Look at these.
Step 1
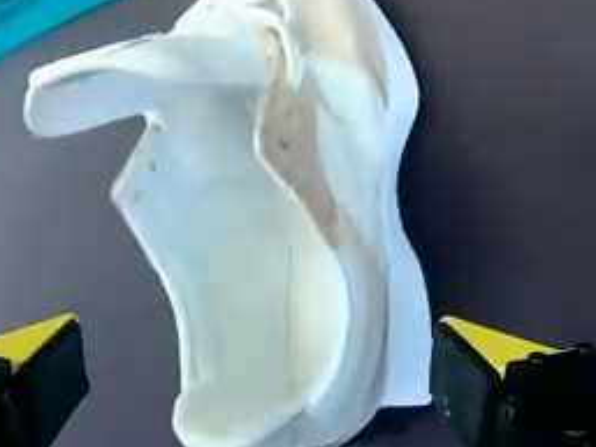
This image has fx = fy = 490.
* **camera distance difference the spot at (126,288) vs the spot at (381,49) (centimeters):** 12.0
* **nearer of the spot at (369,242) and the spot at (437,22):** spot at (369,242)
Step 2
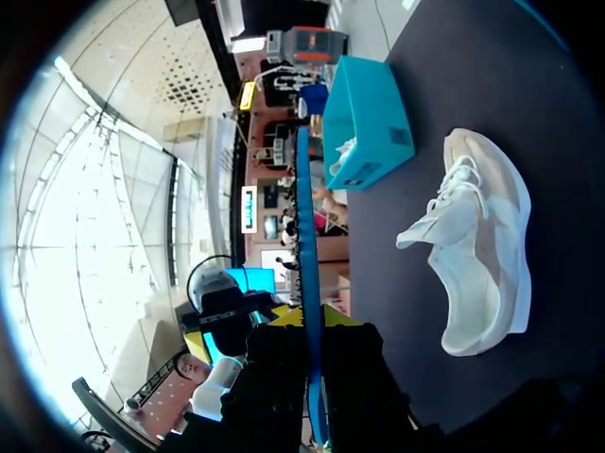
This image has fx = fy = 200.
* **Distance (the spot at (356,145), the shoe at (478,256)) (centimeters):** 30.2
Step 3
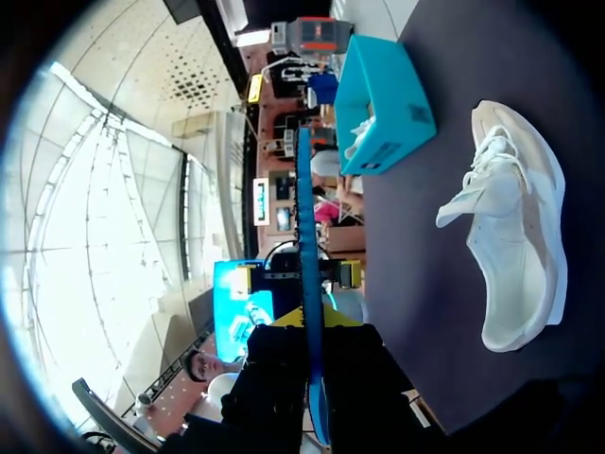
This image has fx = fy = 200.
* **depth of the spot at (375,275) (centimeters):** 79.3
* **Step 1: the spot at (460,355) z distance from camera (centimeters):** 10.0
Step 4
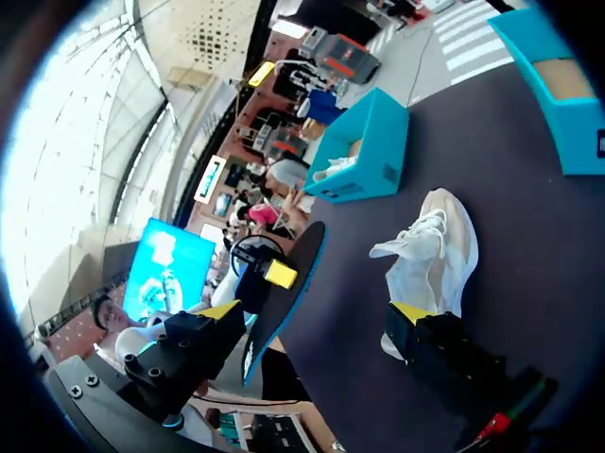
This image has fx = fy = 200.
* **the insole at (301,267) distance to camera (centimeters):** 21.4
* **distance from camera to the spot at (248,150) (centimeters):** 642.6
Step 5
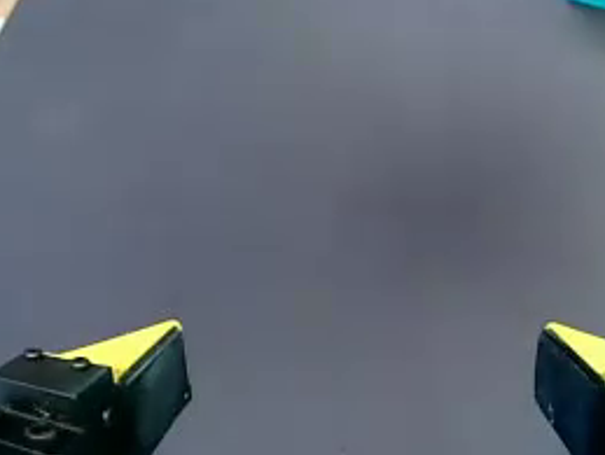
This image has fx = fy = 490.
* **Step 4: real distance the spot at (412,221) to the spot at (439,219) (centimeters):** 15.1
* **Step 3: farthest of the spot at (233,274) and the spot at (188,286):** spot at (188,286)
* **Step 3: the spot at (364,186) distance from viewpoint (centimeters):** 87.2
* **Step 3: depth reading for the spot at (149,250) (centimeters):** 421.6
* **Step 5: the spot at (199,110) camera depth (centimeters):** 42.2
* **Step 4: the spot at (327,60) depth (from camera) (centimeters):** 268.7
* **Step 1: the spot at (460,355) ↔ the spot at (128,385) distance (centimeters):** 30.9
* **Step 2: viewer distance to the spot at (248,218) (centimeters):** 689.1
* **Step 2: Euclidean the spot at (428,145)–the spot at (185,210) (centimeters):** 695.6
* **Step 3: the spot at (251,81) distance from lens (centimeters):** 465.5
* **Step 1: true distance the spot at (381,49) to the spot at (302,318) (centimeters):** 13.5
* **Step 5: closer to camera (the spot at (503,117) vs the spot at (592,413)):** spot at (592,413)
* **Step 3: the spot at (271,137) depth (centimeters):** 656.7
